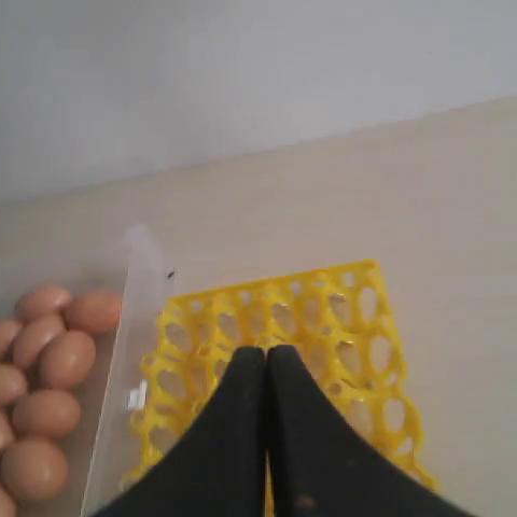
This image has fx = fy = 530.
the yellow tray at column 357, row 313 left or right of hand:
right
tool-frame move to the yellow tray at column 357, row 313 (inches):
3 right; 5 down; 11 forward
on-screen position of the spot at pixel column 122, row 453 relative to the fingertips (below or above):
below
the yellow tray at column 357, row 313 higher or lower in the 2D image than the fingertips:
higher
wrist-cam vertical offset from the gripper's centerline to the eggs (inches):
8 down
